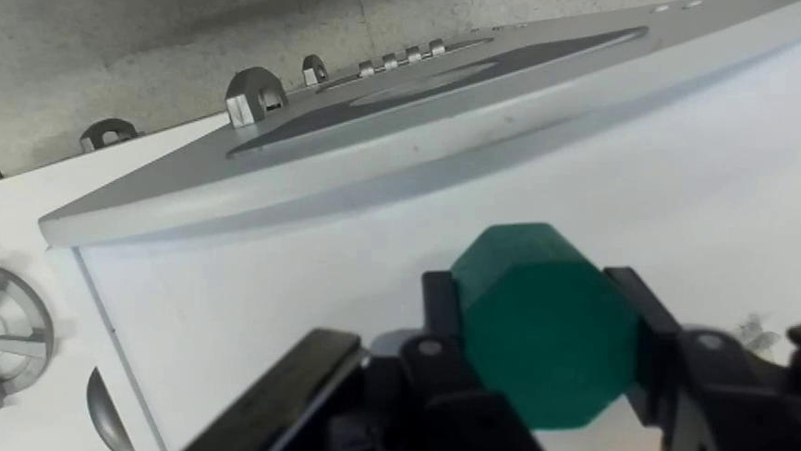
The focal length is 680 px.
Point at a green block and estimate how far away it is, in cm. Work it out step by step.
Pixel: (550, 329)
Opposite edges: (467, 248), (617, 399)
Span in pixels = sqrt((617 - 467)^2 + (399 - 248)^2) = 213 px
Physical span: about 4.9 cm
Depth = focal length * physical span / span in pixels = 680 * 4.9 / 213 = 15.6 cm
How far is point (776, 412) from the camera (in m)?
0.099
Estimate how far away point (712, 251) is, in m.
0.223
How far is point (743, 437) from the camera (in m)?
0.094
